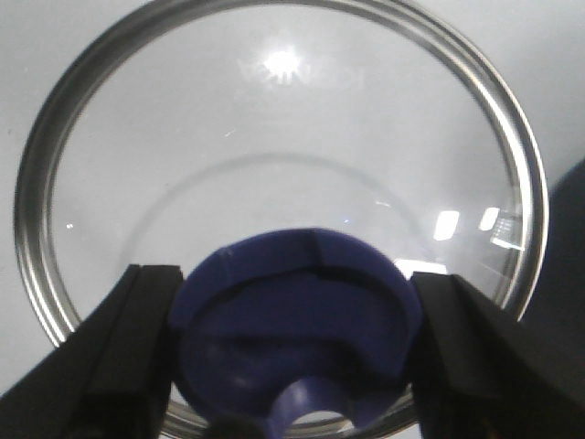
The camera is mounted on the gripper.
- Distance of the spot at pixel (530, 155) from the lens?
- Looks like 159 millimeters.
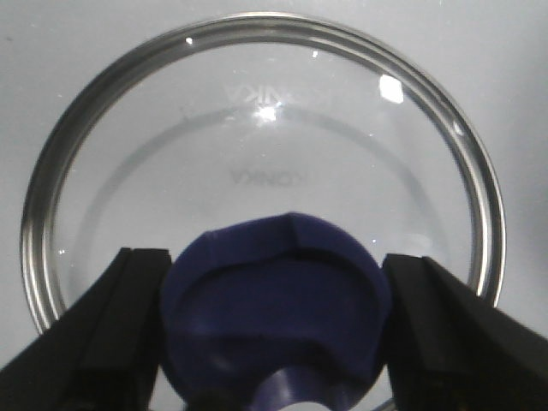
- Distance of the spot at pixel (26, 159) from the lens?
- Looks like 184 millimeters.
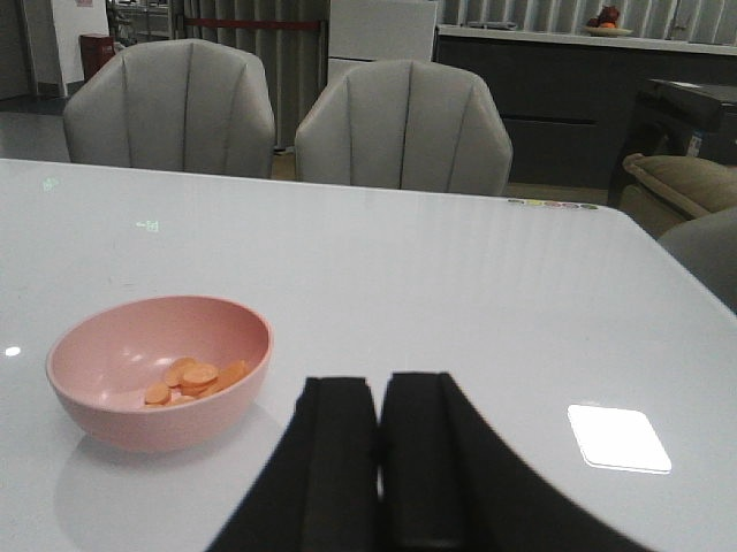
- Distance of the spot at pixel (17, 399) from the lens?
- Looks like 390 millimeters.
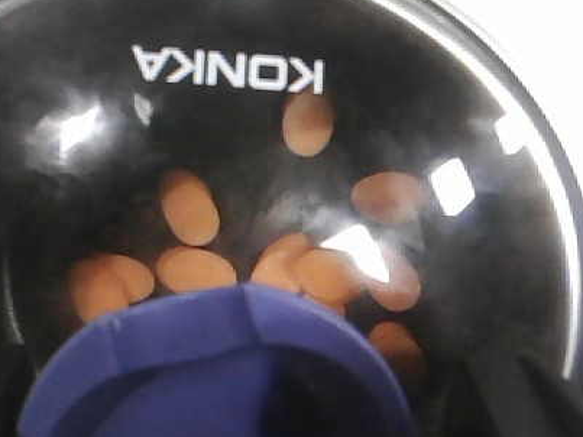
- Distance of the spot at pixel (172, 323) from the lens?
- Looks like 94 millimeters.
